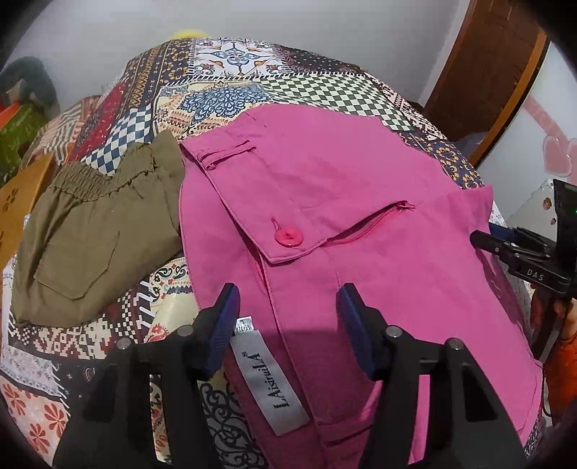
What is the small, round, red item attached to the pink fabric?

It is a button.

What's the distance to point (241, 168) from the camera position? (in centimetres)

16.1 cm.

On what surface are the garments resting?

A bed with a patchwork-patterned cover.

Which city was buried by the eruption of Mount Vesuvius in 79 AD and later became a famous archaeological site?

The city was Pompeii.

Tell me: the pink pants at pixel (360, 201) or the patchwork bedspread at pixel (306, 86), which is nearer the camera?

The pink pants.

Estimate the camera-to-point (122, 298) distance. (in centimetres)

12.3 cm.

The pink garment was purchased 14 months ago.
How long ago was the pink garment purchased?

14 months ago.

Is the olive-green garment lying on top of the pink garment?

No, the olive-green garment lies to the left of the pink one.

